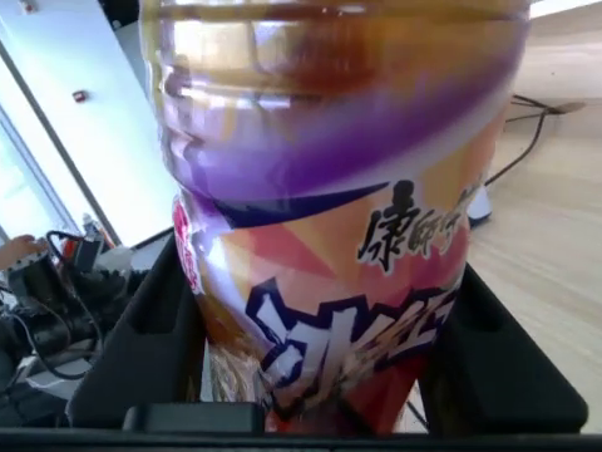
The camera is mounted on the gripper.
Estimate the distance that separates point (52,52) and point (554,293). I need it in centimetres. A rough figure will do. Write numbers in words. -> three hundred twenty-five centimetres
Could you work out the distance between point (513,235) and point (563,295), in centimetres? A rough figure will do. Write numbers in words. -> eleven centimetres
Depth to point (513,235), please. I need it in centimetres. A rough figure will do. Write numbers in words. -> forty-four centimetres
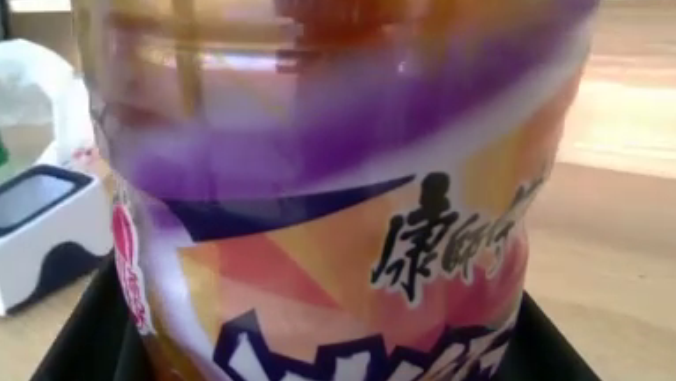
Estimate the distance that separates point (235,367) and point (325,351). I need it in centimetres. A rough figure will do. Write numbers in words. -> one centimetre
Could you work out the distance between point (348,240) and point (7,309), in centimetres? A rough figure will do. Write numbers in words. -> forty centimetres
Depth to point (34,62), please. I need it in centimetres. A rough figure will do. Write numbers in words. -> sixty-four centimetres
